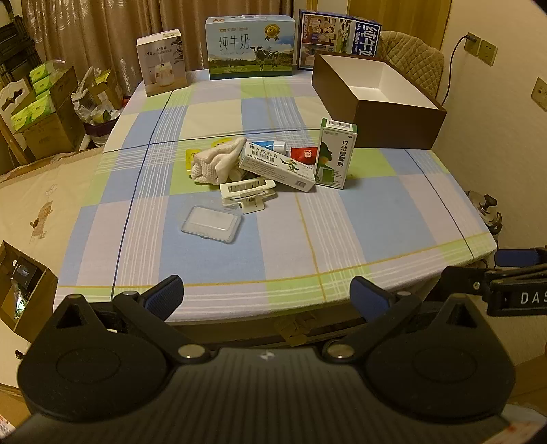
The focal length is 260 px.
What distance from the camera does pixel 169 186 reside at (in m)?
0.439

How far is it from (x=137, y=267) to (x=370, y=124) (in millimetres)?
500

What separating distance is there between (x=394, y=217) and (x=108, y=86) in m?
1.299

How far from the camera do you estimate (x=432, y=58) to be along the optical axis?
2.535ft

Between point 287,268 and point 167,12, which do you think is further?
point 167,12

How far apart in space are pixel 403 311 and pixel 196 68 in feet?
5.965

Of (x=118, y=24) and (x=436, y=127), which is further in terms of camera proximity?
(x=118, y=24)

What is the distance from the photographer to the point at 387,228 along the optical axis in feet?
1.265

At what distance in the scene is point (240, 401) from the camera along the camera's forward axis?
4.3 centimetres

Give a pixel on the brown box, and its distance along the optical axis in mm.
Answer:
[393, 123], 470 mm

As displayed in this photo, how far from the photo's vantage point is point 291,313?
31.9cm

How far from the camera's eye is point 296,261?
34.9cm

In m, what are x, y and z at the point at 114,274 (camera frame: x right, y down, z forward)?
(-0.229, 0.085, 0.326)

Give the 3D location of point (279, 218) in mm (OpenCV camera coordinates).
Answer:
(18, 1, 398)

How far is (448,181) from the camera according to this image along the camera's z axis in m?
0.466

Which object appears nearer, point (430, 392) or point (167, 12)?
point (430, 392)

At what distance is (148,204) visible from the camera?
411 mm

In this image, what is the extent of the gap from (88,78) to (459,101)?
1.772 metres
